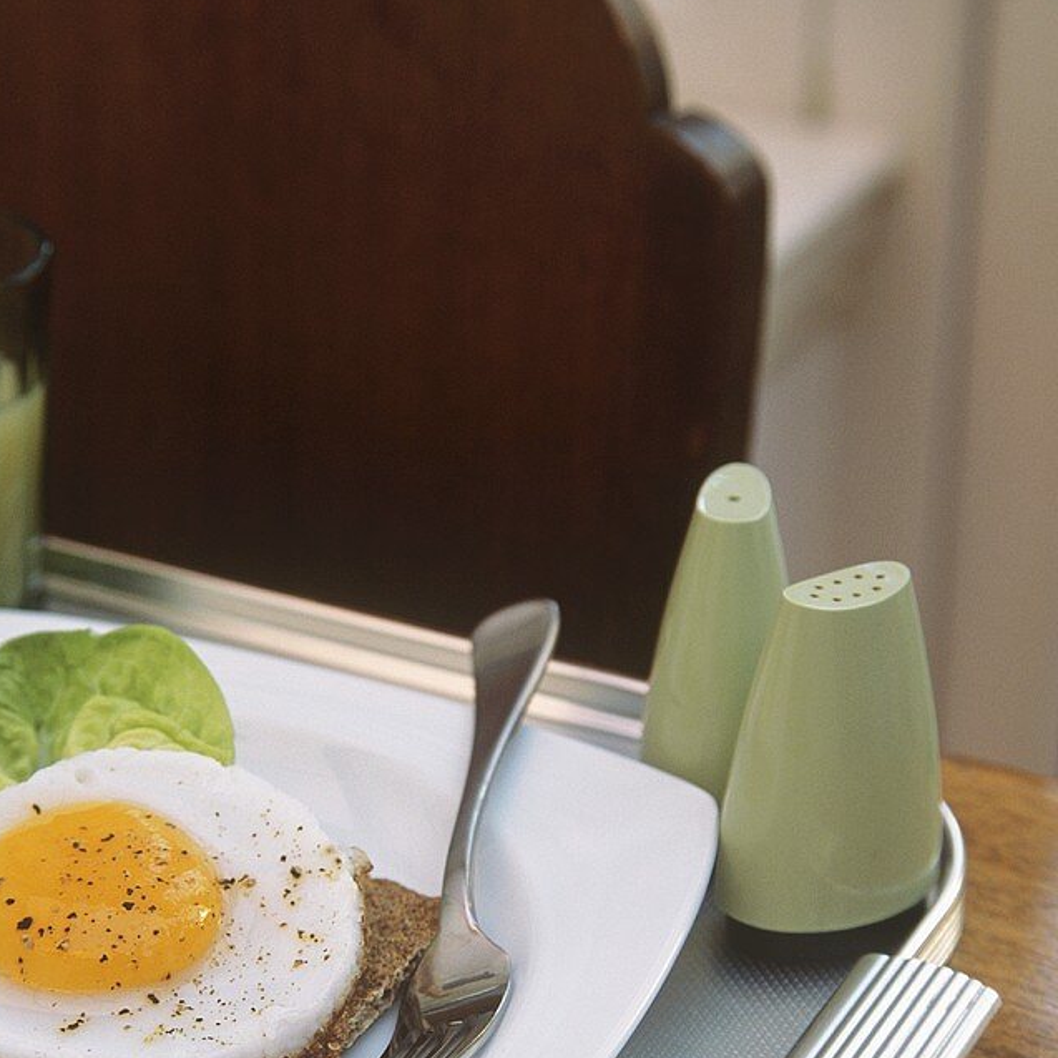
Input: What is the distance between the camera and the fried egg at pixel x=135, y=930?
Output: 65.9 cm
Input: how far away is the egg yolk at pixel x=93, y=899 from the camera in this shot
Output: 66.4 cm
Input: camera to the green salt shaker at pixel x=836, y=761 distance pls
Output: 66.4 cm
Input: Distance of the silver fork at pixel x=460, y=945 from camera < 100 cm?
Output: yep
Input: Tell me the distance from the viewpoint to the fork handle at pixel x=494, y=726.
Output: 73.0 cm
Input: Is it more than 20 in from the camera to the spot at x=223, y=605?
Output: yep
